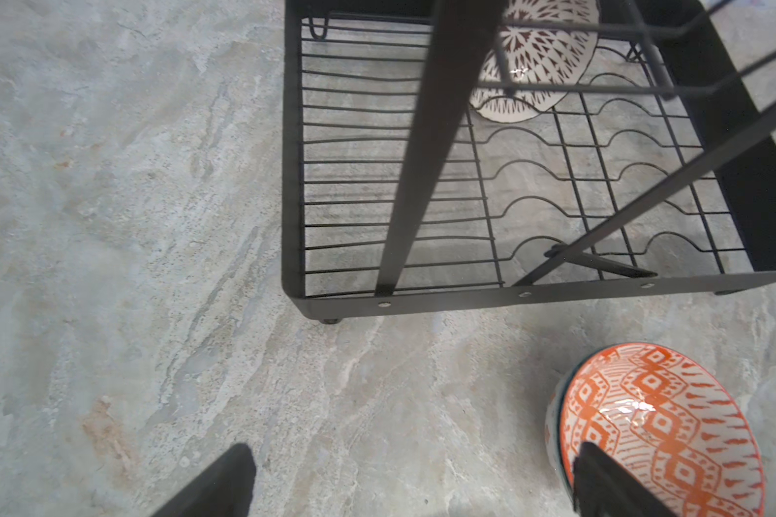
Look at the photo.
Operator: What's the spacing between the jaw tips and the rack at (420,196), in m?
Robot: Distance is 0.07 m.
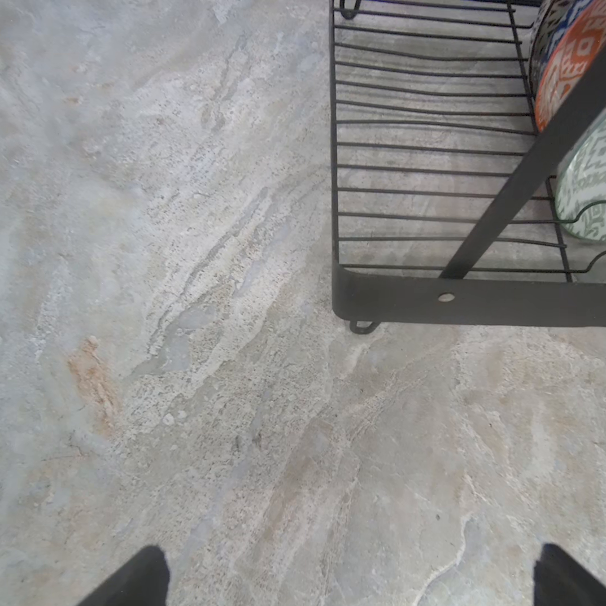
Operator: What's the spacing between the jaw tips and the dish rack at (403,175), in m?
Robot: Distance is 0.25 m.
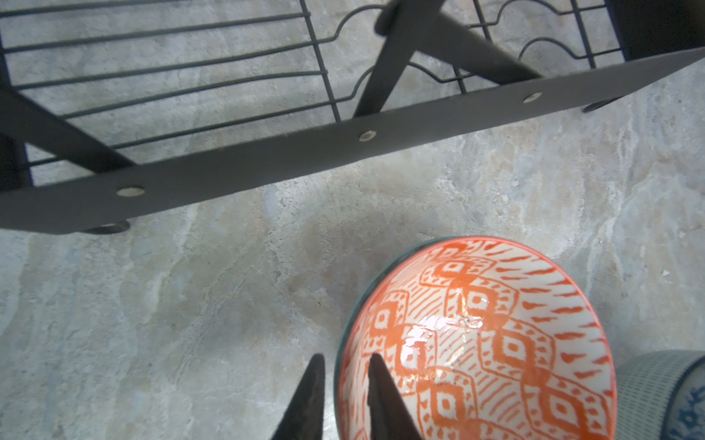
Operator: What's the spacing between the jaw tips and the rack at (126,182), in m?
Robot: Distance is 0.10 m.
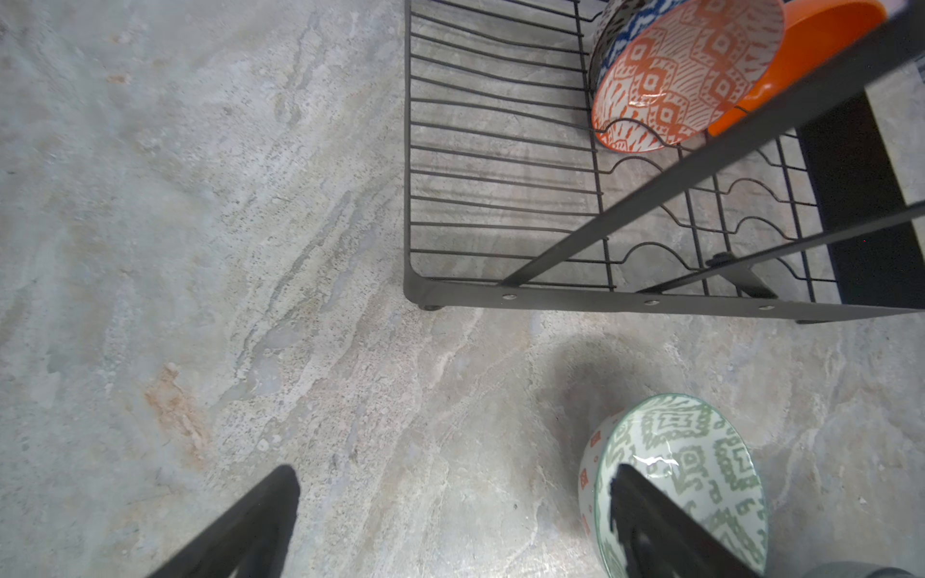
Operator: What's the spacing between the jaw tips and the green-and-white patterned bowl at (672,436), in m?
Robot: Distance is 0.20 m.
